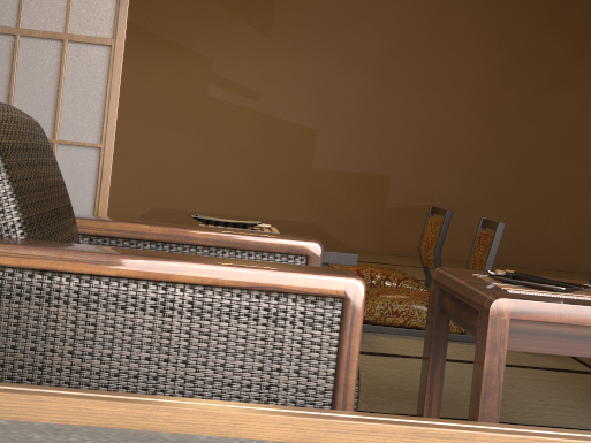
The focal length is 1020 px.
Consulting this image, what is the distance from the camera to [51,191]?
216 cm

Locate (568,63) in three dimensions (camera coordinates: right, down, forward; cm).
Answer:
(242, -140, 897)

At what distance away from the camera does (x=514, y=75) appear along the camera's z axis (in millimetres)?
8945

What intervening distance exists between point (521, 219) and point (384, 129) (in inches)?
57.5

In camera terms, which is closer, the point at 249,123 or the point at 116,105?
the point at 116,105

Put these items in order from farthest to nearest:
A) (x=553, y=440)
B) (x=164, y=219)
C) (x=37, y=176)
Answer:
(x=164, y=219)
(x=37, y=176)
(x=553, y=440)

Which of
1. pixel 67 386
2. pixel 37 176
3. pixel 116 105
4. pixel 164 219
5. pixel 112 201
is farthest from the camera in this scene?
pixel 112 201

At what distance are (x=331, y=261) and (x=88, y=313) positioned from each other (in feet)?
8.58

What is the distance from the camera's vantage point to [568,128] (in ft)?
29.6

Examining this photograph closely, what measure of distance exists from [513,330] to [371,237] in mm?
7006

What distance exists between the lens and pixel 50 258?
1.73 metres

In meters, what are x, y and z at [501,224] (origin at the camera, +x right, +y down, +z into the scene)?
(0.91, 0.01, 4.51)

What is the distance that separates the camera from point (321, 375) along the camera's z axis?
1775 millimetres

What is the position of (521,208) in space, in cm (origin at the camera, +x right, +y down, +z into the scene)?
(200, -11, 903)

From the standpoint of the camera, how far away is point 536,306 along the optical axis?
1926 millimetres

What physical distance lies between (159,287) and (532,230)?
766 cm

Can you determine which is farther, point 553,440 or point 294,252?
point 294,252

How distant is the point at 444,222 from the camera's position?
18.5 ft

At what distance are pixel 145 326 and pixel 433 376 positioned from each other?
889 millimetres

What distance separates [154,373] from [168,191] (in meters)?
7.11

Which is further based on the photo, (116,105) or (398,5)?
(398,5)

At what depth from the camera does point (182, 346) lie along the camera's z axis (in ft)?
5.75

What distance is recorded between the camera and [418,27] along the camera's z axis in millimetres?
8859
